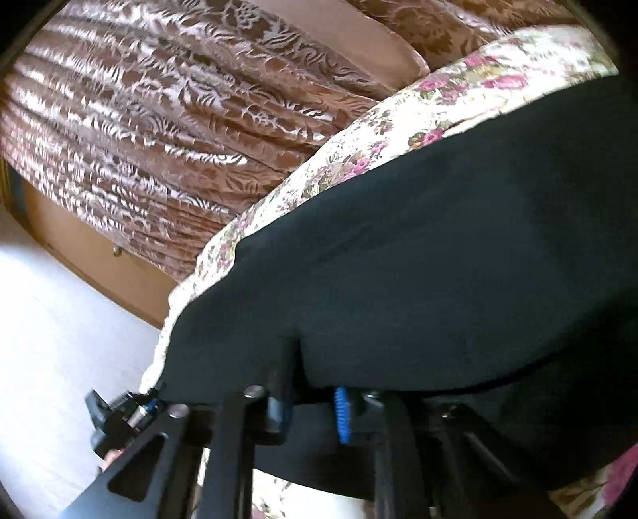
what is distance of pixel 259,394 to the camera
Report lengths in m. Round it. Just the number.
0.08
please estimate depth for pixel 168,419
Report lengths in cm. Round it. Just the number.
6
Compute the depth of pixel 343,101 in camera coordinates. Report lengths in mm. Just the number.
393
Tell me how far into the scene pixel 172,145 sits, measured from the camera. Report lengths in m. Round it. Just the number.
0.48
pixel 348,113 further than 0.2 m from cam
Yes.
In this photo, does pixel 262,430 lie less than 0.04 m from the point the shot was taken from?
No.
